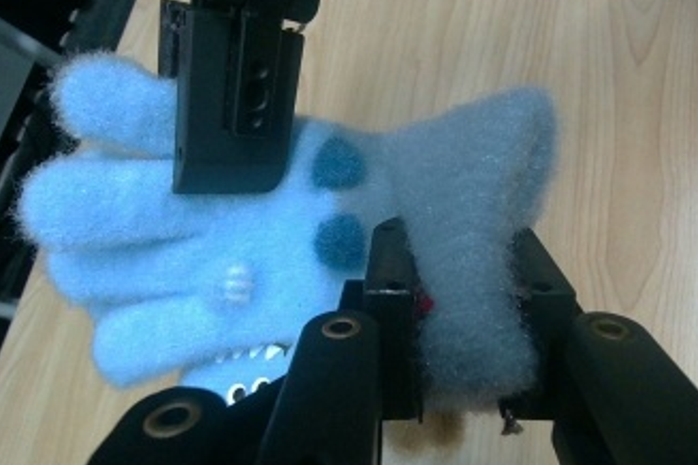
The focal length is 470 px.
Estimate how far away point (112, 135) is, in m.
0.10
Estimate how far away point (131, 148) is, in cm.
10.7
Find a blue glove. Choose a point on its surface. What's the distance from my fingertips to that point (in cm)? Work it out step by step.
Where the fingertips would meet: at (445, 272), depth ≈ 11.4 cm
Blue glove: at (203, 274), depth ≈ 12.1 cm
Forward = object depth - fingertip depth = 12.1 - 11.4 = 0.7 cm
Right of the fingertips ≈ -6.3 cm
Down from the fingertips ≈ 0.1 cm
Straight-line distance = √(forward² + right² + down²) = √(0.7² + (-6.3)² + 0.1²) = 6.3 cm
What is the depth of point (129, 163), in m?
0.11
